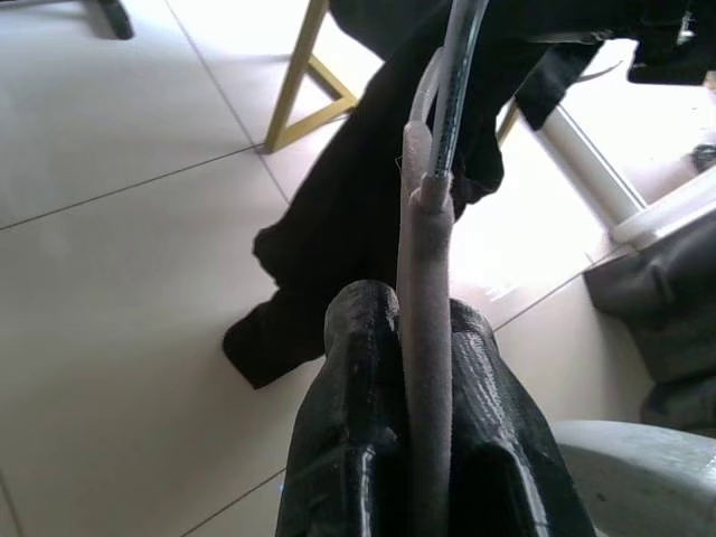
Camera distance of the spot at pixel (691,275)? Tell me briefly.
83.2 centimetres, roughly.

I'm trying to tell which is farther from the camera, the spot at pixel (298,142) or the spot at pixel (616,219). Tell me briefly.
I'd go with the spot at pixel (616,219).

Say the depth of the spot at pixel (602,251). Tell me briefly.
The camera is 105.0 centimetres from the spot at pixel (602,251).

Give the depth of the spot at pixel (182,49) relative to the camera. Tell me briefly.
I'd estimate 95.6 centimetres.

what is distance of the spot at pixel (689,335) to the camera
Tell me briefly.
That's 86.2 centimetres.

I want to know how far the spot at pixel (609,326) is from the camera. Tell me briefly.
About 97.1 centimetres.

